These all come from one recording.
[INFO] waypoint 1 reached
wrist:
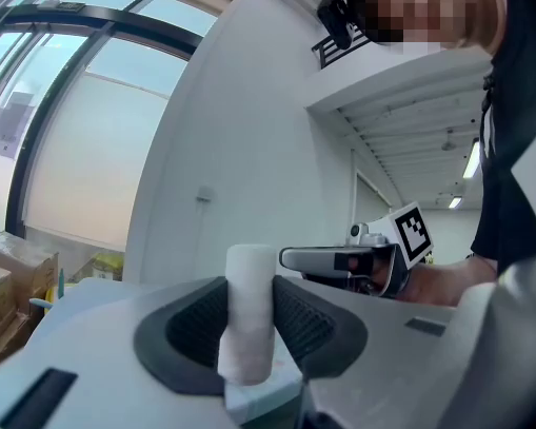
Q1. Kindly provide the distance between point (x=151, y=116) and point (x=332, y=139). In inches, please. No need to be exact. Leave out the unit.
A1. 71

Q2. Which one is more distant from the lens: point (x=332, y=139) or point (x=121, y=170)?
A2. point (x=332, y=139)

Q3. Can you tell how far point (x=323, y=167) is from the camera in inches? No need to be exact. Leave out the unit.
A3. 61

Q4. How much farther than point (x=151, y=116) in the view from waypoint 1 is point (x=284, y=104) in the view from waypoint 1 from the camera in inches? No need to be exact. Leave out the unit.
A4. 14

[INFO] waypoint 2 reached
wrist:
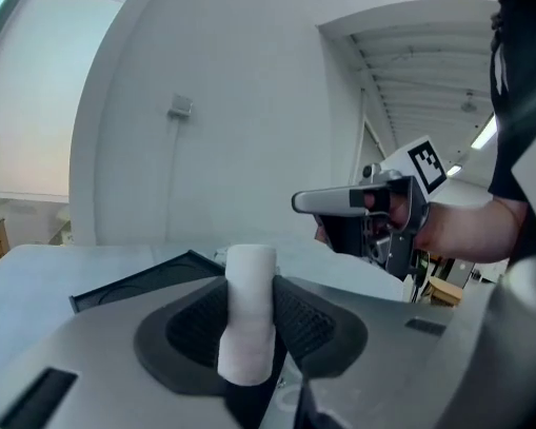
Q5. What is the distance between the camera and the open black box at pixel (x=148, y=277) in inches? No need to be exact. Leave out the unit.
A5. 8

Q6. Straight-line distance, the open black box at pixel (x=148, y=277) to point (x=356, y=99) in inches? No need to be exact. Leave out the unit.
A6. 83

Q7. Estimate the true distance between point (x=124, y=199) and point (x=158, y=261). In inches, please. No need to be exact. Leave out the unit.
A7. 12

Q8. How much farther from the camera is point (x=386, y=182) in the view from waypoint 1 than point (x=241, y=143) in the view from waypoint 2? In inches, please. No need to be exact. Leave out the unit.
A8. 84

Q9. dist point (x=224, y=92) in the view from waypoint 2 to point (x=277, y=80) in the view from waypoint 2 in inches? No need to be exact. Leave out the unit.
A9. 14

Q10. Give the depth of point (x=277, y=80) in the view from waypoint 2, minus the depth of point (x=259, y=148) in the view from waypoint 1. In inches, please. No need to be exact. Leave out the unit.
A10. -14

